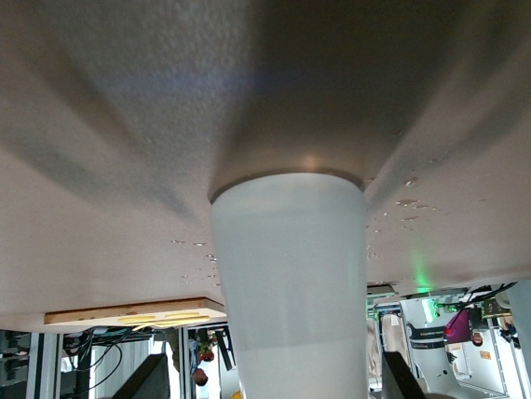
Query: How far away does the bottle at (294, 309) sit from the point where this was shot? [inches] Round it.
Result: 5 inches.
